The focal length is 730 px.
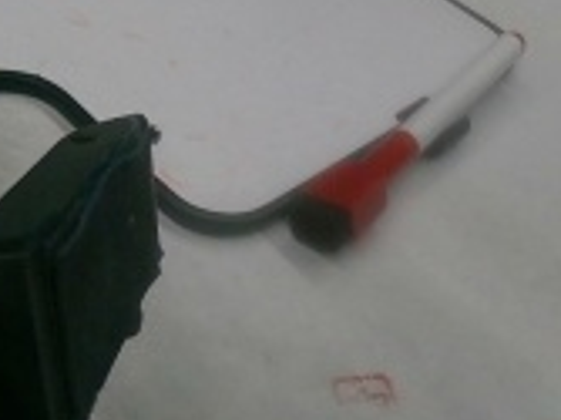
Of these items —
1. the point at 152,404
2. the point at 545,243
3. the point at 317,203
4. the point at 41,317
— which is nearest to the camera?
the point at 41,317

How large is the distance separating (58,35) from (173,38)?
0.034 m

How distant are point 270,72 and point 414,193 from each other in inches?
2.34

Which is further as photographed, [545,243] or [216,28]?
[216,28]

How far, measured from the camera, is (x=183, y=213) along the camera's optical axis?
186 millimetres

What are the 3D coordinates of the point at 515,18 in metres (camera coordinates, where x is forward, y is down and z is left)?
(0.292, -0.080, -0.098)

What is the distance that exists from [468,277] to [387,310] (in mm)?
27

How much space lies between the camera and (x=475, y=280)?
19.2 cm

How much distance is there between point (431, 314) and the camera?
0.182m

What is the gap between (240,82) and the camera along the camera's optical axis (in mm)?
220

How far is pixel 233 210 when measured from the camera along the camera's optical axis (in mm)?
187

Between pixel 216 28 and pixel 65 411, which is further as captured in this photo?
pixel 216 28

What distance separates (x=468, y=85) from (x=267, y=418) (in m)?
0.132

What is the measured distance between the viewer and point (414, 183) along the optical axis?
213 millimetres

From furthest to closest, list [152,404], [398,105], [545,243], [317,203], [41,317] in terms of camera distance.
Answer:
[398,105] > [545,243] > [317,203] > [152,404] > [41,317]

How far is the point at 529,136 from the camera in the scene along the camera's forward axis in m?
0.239

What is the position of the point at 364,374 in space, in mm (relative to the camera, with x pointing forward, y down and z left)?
(167, 37, -19)

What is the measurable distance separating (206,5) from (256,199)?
88 millimetres

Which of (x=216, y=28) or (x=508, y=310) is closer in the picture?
(x=508, y=310)

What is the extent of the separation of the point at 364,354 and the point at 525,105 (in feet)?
0.413

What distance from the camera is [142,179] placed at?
0.099 m

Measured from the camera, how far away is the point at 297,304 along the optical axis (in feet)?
0.579

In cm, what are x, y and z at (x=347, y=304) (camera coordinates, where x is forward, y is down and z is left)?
(17.9, 2.3, -1.7)
